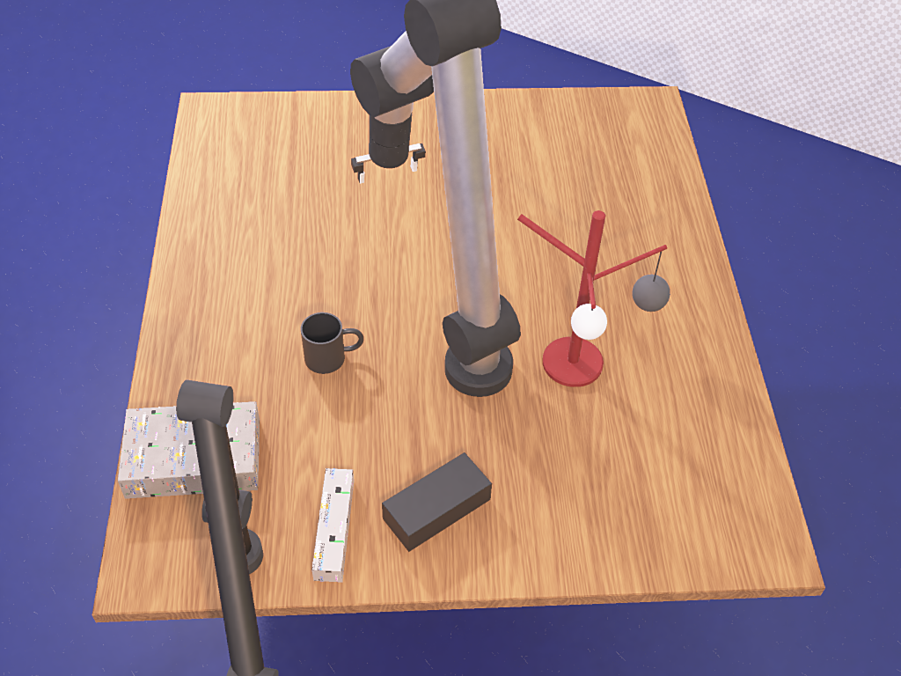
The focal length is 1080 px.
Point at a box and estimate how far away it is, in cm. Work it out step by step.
Pixel: (333, 525)
Opposite edges: (326, 581), (339, 469)
Size in the image = √((339 - 326)² + (581 - 469)²) = 113 px
Actual size ≈ 18.8 cm
Depth = focal length × actual size / size in the image = 1080 × 18.8 / 113 = 179.7 cm
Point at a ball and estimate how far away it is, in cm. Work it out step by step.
Pixel: (651, 293)
Opposite edges: (632, 293), (670, 293)
Size in the image = 670 - 632 = 38 px
Actual size ≈ 6.5 cm
Depth = focal length × actual size / size in the image = 1080 × 6.5 / 38 = 184.7 cm
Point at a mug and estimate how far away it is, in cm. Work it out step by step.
Pixel: (328, 351)
Opposite edges: (304, 320), (344, 359)
Size in the image = √((344 - 304)² + (359 - 320)²) = 56 px
Actual size ≈ 9.9 cm
Depth = focal length × actual size / size in the image = 1080 × 9.9 / 56 = 190.9 cm
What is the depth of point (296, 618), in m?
2.45
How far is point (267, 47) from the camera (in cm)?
380.8
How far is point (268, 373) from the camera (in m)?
1.94
